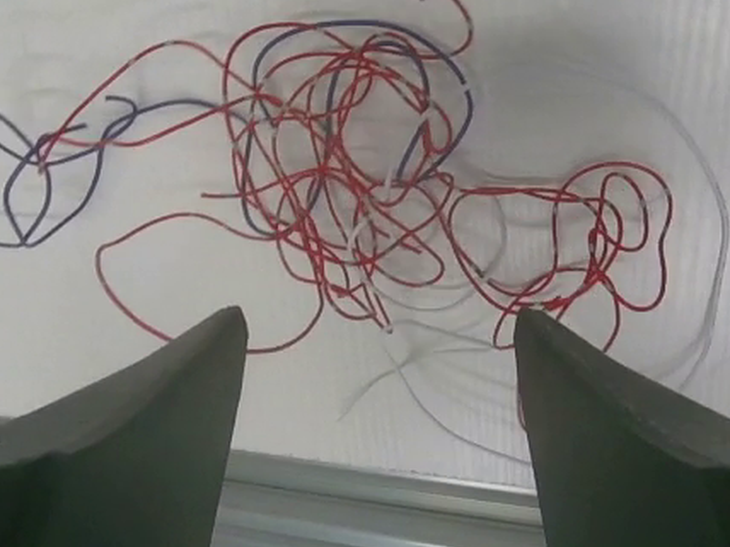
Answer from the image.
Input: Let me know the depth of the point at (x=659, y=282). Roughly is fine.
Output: around 10 inches
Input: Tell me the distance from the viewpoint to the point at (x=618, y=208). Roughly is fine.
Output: around 9 inches
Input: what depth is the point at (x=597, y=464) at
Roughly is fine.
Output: around 4 inches
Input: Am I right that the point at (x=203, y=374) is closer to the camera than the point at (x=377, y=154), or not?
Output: yes
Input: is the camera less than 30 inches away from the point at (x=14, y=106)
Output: yes
